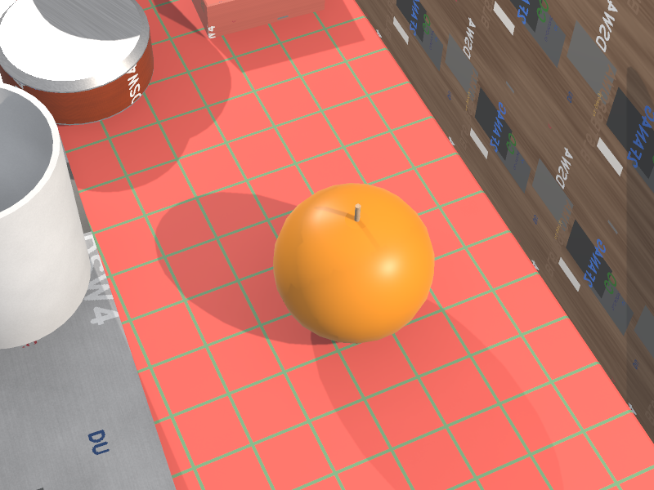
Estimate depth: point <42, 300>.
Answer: 564 millimetres
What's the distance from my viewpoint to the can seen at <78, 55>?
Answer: 645 millimetres
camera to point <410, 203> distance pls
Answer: 641 millimetres
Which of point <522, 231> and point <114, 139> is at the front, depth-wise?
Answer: point <114, 139>
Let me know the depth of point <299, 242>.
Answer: 549 millimetres
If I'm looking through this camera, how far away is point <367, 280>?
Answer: 539 millimetres
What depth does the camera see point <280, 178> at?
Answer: 649 millimetres
